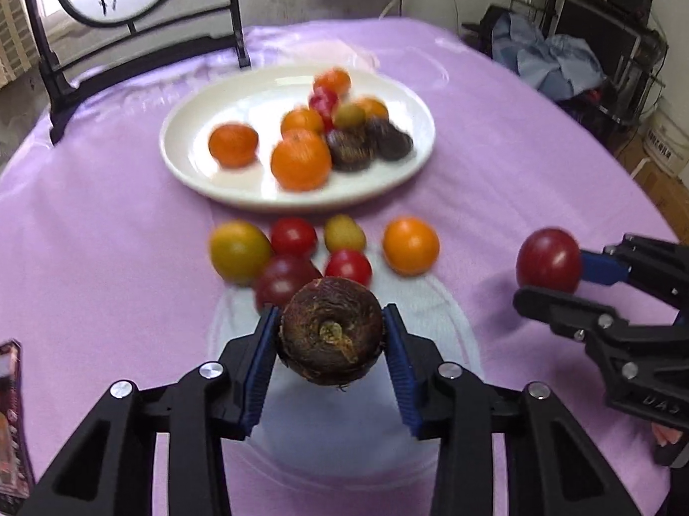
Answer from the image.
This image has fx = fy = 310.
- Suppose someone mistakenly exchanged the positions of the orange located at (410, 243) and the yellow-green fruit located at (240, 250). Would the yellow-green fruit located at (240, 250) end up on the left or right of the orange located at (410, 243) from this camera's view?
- right
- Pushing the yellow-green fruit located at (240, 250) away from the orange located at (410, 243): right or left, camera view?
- left
